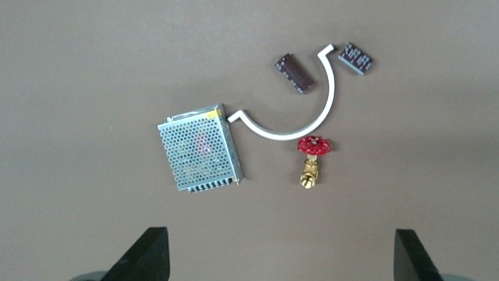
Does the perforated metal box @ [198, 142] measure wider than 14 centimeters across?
no
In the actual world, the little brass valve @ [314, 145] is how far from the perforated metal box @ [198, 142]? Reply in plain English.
Around 18.0 centimeters.
